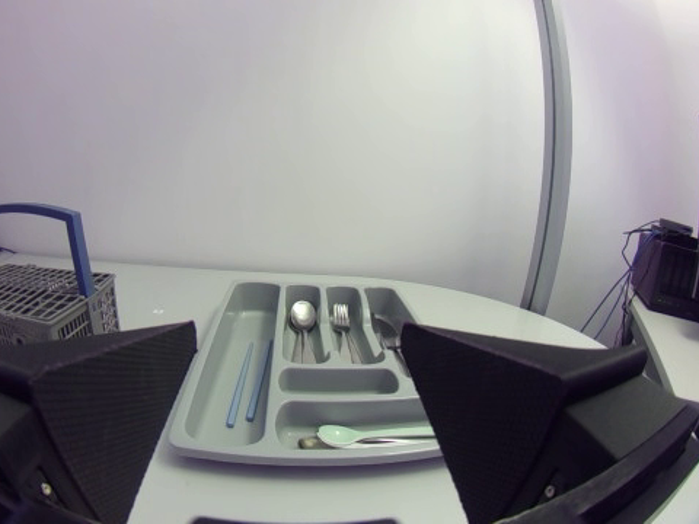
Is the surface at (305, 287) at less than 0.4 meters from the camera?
nope

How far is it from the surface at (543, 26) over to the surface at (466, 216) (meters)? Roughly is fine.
0.54 meters

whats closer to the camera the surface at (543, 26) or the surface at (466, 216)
the surface at (543, 26)

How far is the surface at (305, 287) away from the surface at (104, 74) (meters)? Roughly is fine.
0.76 meters

